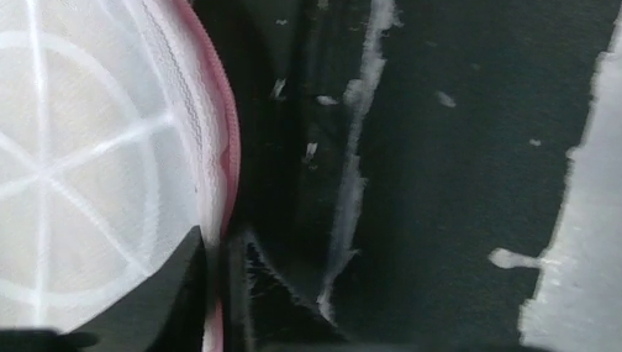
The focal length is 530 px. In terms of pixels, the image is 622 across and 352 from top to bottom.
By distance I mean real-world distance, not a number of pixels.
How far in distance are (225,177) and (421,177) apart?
1.90 inches

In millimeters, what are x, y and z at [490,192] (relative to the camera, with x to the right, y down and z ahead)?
(42, 4, 132)

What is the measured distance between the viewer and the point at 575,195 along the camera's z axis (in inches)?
5.07

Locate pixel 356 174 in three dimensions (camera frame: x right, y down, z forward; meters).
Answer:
(0.011, 0.000, 0.138)

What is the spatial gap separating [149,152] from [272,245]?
0.043 meters

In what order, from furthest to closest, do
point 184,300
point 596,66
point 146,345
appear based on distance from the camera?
1. point 596,66
2. point 184,300
3. point 146,345

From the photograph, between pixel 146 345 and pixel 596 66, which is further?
pixel 596 66

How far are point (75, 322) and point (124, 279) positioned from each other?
2.6 centimetres

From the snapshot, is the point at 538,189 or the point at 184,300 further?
the point at 538,189

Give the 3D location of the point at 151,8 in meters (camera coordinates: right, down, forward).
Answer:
(-0.039, -0.041, 0.123)

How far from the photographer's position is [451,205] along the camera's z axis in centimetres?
13.4

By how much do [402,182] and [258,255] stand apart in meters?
0.041

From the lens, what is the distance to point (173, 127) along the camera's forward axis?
14.1 centimetres

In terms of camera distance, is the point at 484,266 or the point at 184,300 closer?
the point at 184,300

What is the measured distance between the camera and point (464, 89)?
0.415 ft

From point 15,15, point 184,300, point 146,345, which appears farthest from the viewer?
point 15,15

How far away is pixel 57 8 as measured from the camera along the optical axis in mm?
137

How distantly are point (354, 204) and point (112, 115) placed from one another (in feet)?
0.236

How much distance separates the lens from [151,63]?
136mm

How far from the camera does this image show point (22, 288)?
0.551ft

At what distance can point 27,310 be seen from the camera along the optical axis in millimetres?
169

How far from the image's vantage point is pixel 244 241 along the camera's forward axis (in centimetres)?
12.9
